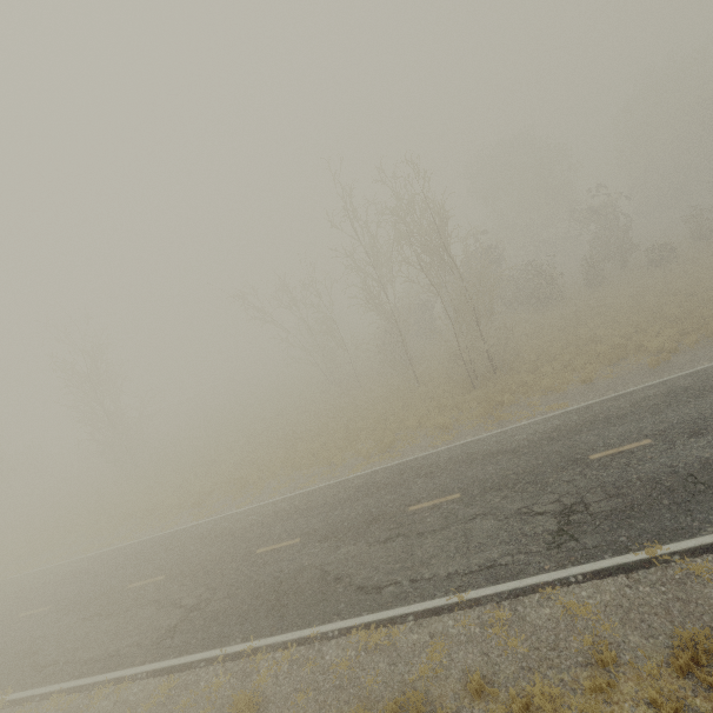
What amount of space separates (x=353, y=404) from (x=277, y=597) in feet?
52.8

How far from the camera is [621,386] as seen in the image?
15.1 m

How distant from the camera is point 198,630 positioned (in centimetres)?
1108

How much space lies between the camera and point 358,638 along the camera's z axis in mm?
8942

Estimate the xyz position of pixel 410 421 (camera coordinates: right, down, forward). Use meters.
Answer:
(2.65, 3.26, 18.51)

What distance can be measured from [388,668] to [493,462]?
23.7 feet

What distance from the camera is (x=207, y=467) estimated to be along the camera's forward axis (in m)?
25.5

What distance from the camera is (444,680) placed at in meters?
7.34

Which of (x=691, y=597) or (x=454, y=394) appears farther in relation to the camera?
(x=454, y=394)

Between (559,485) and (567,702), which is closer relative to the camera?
(567,702)

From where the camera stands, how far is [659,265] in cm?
2812

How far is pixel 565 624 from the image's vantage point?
7451 millimetres

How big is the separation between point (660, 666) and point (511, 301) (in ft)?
92.7

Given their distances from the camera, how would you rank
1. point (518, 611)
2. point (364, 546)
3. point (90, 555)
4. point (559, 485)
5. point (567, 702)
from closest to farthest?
point (567, 702) < point (518, 611) < point (559, 485) < point (364, 546) < point (90, 555)

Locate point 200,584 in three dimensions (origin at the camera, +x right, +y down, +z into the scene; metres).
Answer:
(-5.45, 7.99, 13.08)

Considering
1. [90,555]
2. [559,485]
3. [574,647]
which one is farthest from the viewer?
[90,555]

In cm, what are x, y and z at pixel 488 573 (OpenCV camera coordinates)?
(323, 531, 904)

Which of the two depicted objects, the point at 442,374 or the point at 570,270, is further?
the point at 570,270

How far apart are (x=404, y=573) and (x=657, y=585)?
5.59 metres
